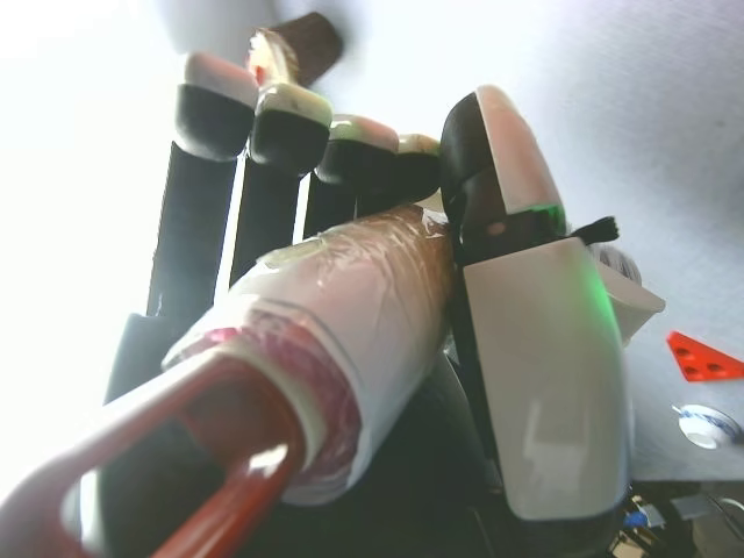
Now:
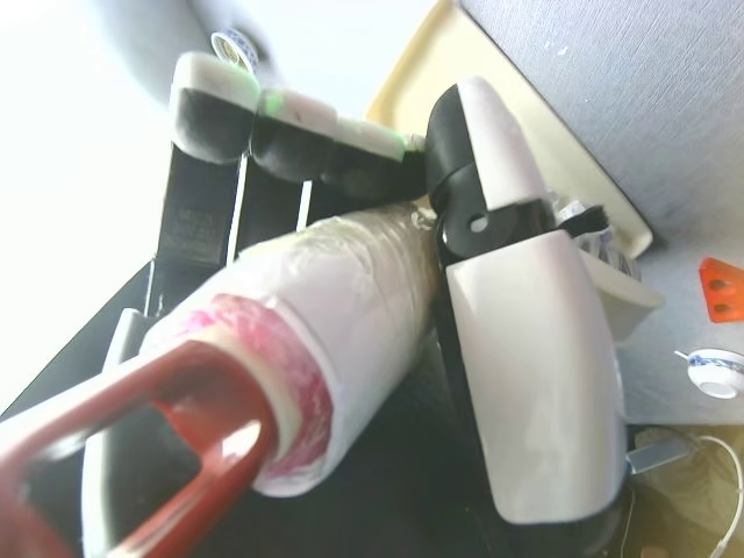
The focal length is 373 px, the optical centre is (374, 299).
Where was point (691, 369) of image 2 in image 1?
[680, 420]
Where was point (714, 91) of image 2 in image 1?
[645, 227]
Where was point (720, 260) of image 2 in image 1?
[680, 333]
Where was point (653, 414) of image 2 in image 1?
[672, 471]
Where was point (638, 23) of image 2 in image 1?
[596, 187]
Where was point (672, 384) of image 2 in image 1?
[678, 439]
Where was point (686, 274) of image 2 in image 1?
[662, 342]
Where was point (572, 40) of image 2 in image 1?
[560, 189]
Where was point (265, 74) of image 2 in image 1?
hidden
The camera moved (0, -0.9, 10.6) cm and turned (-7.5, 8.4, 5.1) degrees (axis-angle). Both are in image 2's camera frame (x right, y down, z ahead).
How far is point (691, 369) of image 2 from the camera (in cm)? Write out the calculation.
Match in image 1: (680, 420)
Lens distortion: too large to triangulate
Depth ≈ 26.3 cm
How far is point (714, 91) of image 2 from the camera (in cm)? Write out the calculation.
Match in image 1: (645, 227)
Lens distortion: too large to triangulate
Depth ≈ 13.1 cm
